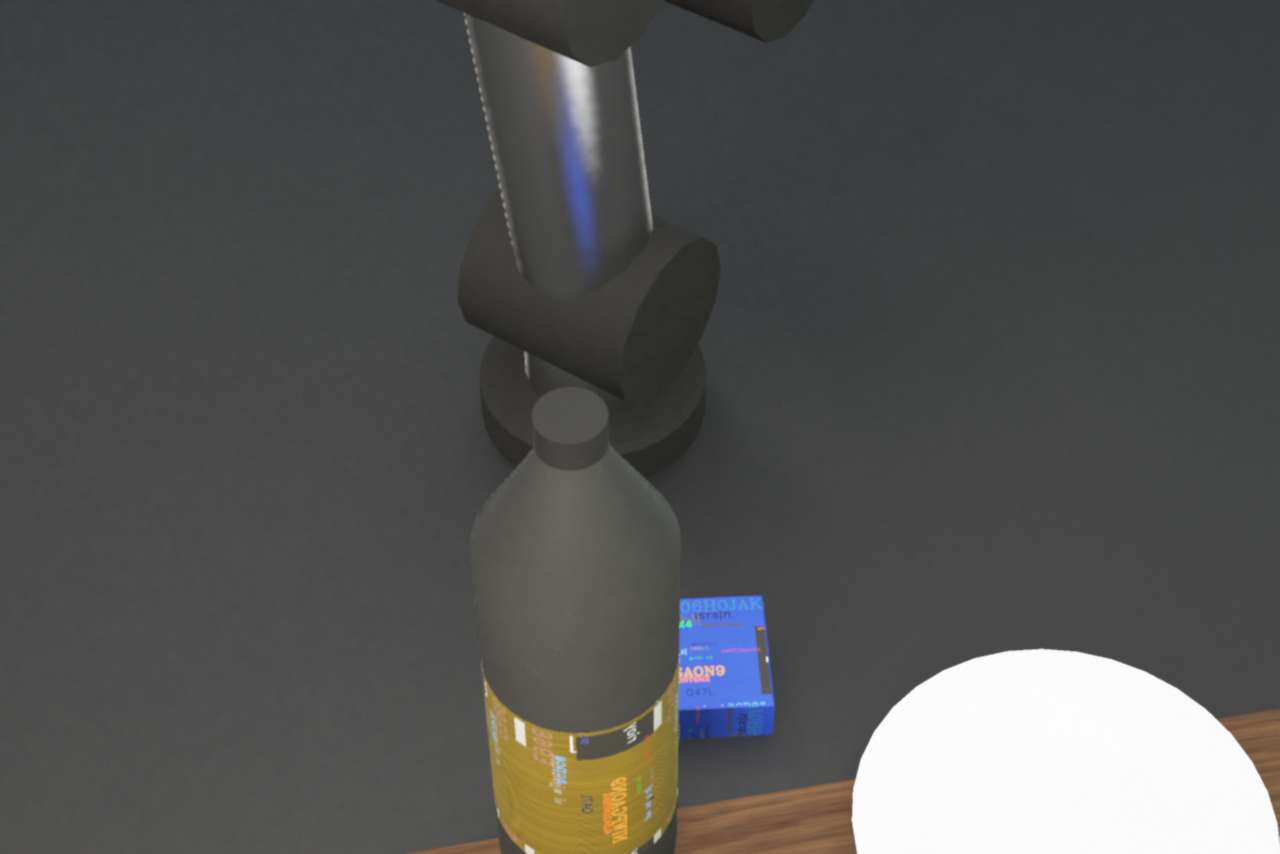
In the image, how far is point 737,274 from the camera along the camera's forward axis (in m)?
1.364

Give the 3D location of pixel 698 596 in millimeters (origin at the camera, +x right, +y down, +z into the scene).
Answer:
(32, 91, 1201)

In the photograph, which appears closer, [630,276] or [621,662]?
[621,662]

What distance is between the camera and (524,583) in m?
0.898

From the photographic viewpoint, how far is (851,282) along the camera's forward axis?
53.51 inches

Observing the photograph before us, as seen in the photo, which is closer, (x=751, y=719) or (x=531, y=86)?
(x=531, y=86)

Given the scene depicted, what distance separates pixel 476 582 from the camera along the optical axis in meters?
0.924

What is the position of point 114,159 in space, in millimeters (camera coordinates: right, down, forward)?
(-339, -173, 1437)

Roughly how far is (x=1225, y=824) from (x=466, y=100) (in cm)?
69.0

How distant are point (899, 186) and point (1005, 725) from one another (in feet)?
1.362

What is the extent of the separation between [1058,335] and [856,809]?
14.45 inches

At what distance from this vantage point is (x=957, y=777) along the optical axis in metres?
1.118

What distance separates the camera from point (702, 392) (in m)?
1.257

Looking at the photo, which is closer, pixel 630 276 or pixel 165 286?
pixel 630 276

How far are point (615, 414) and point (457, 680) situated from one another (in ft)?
0.587

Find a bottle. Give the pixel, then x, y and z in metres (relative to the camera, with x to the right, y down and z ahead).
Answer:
(579, 642), at (-0.025, 0.088, 0.908)

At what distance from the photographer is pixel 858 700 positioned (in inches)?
45.49

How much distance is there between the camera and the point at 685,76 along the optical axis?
1489 mm
